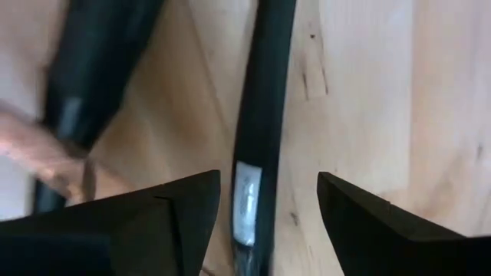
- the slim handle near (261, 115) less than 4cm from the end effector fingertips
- yes
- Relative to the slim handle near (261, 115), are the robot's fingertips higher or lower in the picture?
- lower
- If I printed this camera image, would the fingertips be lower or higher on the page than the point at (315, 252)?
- higher
